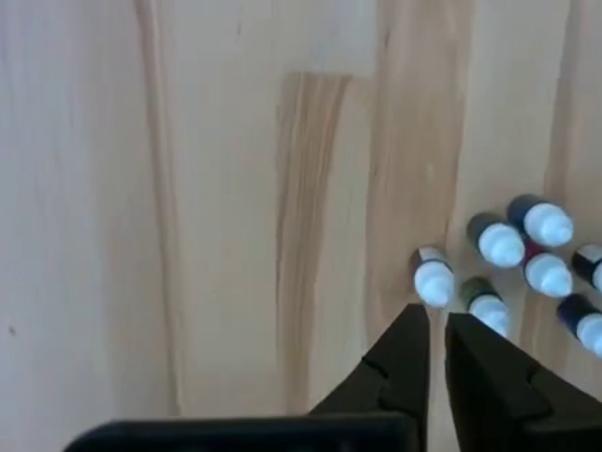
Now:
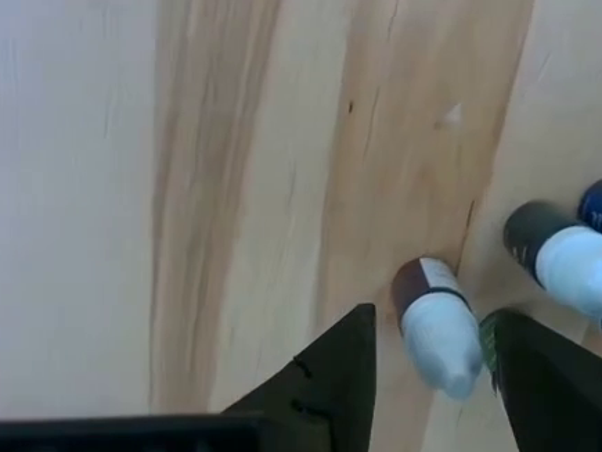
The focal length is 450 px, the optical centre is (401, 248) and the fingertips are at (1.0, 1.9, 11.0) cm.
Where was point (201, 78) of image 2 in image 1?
[298, 170]
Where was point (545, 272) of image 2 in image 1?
[483, 249]
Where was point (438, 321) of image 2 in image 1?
[431, 276]
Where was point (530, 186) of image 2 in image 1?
[478, 204]
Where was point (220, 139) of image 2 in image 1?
[309, 199]
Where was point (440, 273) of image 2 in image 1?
[431, 253]
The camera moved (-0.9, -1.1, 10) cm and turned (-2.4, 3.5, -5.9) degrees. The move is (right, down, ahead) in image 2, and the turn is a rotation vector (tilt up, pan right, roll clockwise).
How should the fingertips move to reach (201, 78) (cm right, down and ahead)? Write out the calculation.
In image 1: (298, 170)
Lens distortion: small
Without the rotation = (298, 170) rotated by (2.4, -3.5, 5.9) degrees = (277, 137)
Disparity in x = 277 - 201 = 76 px
Pixels from centre = 277 - 401 = -124 px
Depth = (focal length * move right - pixels from centre * move ahead) / disparity = (450 * (-0.9) - (-124) * 10) / 76 = (-405 - (-1240)) / 76 = 835 / 76 = 11.0 cm
Right of the camera = (x - centre x) * depth / focal length = (201 - 401) * 11.0 / 450 = -4.9 cm
Down from the camera = (y - centre y) * depth / focal length = (78 - 248) * 11.0 / 450 = -4.2 cm
Offset = (right, down, depth) - fingertips = (-4.9, -4.2, 11.0) - (1.0, 1.9, 11.0) = (-5.9, -6.1, 0.0) cm
Between the fingers? no
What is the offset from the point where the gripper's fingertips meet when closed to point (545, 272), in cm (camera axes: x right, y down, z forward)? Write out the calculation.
In image 1: (483, 249)
Lens distortion: small
Without the rotation = (483, 249) rotated by (2.4, -3.5, 5.9) degrees = (455, 237)
Disparity in x = 455 - 545 = -90 px
Pixels from centre = 455 - 401 = 54 px
Depth = (focal length * move right - pixels from centre * move ahead) / disparity = (450 * (-0.9) - 54 * 10) / (-90) = (-405 - 540) / (-90) = -945 / (-90) = 10.5 cm
Right of the camera = (x - centre x) * depth / focal length = (545 - 401) * 10.5 / 450 = 3.4 cm
Down from the camera = (y - centre y) * depth / focal length = (272 - 248) * 10.5 / 450 = 0.6 cm
Offset = (right, down, depth) - fingertips = (3.4, 0.6, 10.5) - (1.0, 1.9, 11.0) = (2.4, -1.3, -0.5) cm
Between the fingers? maybe
